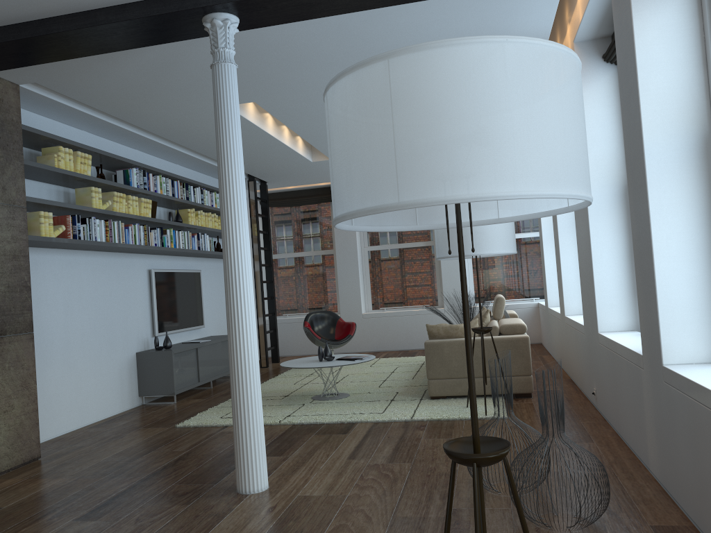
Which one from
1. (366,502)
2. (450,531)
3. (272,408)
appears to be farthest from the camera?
(272,408)

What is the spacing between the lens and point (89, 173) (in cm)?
582

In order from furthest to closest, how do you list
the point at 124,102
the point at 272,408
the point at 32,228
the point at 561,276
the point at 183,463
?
1. the point at 561,276
2. the point at 272,408
3. the point at 124,102
4. the point at 32,228
5. the point at 183,463

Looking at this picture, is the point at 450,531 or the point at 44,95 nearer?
the point at 450,531

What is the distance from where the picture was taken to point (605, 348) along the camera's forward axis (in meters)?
4.59

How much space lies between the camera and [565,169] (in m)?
1.43

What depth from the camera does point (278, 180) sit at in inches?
398

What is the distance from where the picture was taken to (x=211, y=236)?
9.06m

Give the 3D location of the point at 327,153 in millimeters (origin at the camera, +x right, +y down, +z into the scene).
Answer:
(-380, -1535, 8328)

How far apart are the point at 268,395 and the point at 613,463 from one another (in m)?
4.09

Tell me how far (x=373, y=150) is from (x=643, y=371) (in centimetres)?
271

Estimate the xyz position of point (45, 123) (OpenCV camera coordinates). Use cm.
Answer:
(-294, -135, 583)

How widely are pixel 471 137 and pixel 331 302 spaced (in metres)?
9.92

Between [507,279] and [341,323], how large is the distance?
311 cm

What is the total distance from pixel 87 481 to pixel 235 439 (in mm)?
1254

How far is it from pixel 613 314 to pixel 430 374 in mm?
1877

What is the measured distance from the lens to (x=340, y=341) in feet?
29.6

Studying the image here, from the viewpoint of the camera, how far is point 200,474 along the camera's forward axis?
13.6 feet

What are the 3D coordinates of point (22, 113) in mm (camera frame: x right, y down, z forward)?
(-2998, -1379, 5545)

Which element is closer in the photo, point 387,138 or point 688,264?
point 387,138

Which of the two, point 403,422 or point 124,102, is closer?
point 403,422

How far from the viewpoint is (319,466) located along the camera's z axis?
4.11m

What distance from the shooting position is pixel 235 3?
143 inches
